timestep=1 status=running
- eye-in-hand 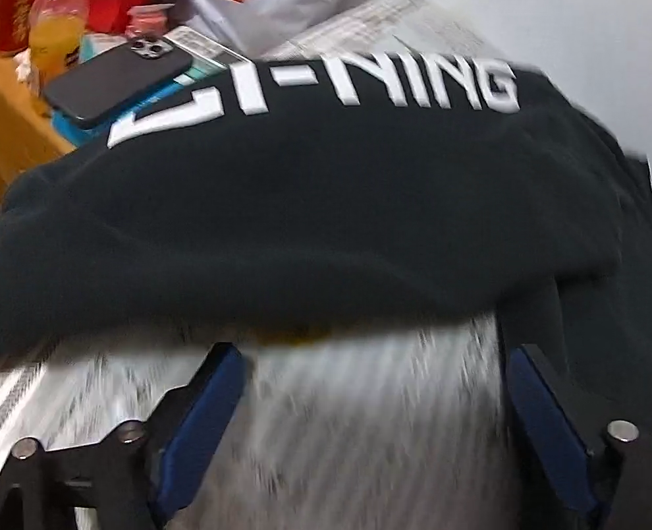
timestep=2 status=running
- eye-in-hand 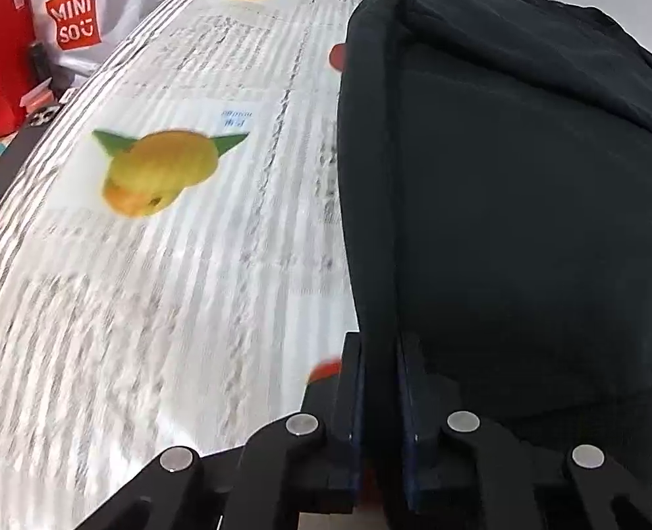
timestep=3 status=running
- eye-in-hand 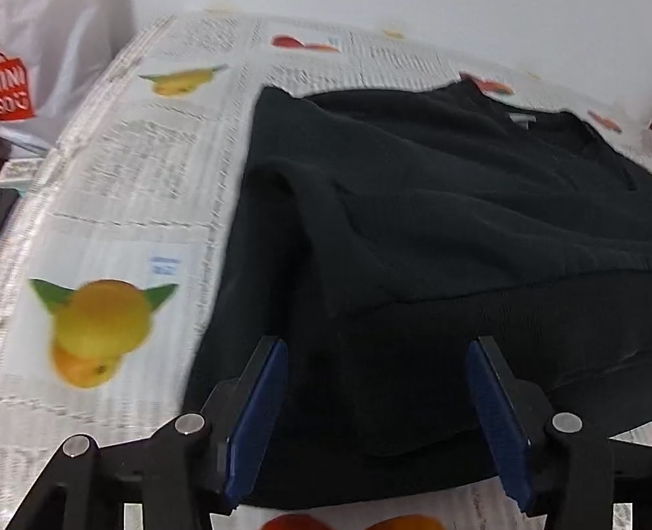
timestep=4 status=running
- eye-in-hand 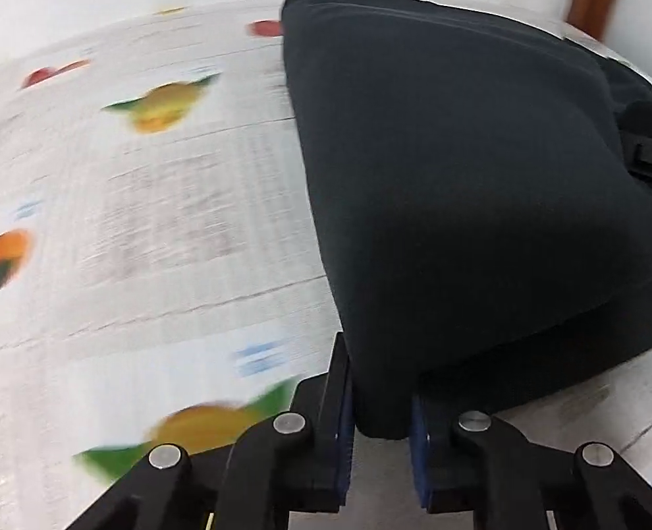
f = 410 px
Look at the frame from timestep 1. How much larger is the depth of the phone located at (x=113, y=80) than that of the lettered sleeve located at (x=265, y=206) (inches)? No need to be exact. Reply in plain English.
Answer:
The depth of the phone located at (x=113, y=80) exceeds that of the lettered sleeve located at (x=265, y=206) by 5 inches.
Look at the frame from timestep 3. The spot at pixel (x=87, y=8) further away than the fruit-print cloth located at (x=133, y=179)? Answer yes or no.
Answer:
Yes.
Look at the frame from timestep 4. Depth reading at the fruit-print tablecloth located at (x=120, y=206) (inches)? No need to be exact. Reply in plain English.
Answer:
From the lens, the fruit-print tablecloth located at (x=120, y=206) is about 8 inches away.
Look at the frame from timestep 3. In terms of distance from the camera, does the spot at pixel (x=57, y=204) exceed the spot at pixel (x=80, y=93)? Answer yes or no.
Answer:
No.
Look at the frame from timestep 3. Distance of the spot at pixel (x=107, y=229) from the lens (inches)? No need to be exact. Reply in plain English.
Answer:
The spot at pixel (x=107, y=229) has a depth from the camera of 8 inches.
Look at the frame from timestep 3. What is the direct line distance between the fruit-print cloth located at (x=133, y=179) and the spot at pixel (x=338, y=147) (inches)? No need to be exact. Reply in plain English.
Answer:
Measured in 3D, the distance from the fruit-print cloth located at (x=133, y=179) to the spot at pixel (x=338, y=147) is 6 inches.
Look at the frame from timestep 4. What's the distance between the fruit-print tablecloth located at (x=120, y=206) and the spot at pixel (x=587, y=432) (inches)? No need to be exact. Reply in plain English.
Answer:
The 3D distance between the fruit-print tablecloth located at (x=120, y=206) and the spot at pixel (x=587, y=432) comes to 9 inches.
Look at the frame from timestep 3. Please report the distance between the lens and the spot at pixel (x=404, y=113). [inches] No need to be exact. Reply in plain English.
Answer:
The z-distance from the camera to the spot at pixel (x=404, y=113) is 13 inches.
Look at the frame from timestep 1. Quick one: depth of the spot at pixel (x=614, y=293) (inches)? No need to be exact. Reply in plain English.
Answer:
The distance between the lens and the spot at pixel (x=614, y=293) is 9 inches.
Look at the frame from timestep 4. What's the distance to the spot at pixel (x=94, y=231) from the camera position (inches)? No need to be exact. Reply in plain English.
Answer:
The spot at pixel (x=94, y=231) appears at a camera distance of 7 inches.
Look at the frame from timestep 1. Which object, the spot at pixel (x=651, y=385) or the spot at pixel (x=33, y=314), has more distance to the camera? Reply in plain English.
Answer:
Comparing the spot at pixel (x=651, y=385) with the spot at pixel (x=33, y=314), the object at greater depth is the spot at pixel (x=651, y=385).
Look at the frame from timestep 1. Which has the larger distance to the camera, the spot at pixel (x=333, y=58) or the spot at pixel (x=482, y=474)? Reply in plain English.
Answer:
Of the pair the spot at pixel (x=333, y=58) and the spot at pixel (x=482, y=474), the one farther out is the spot at pixel (x=333, y=58).
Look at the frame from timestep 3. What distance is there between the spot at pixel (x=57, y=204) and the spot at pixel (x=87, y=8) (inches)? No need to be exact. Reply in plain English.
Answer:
The vector from the spot at pixel (x=57, y=204) to the spot at pixel (x=87, y=8) has a length of 14 inches.
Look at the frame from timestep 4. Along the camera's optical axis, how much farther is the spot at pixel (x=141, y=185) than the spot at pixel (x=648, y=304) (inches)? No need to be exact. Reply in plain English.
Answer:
Along the optical axis, the spot at pixel (x=141, y=185) is offset behind the spot at pixel (x=648, y=304) by 2 inches.
